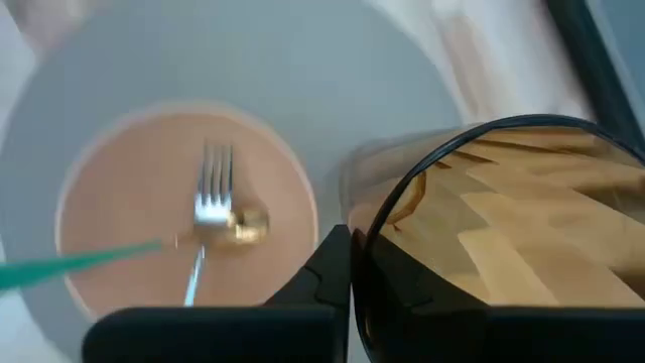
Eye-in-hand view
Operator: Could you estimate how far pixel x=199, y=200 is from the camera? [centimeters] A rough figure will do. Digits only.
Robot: 25
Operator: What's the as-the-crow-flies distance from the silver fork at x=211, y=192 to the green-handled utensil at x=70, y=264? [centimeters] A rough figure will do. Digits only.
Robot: 10
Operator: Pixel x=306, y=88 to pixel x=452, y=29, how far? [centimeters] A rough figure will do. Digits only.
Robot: 15
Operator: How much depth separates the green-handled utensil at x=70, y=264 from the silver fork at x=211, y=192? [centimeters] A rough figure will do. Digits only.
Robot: 5
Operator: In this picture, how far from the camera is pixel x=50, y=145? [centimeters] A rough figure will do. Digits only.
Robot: 25
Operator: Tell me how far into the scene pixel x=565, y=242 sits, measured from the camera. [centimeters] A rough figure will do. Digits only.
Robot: 13
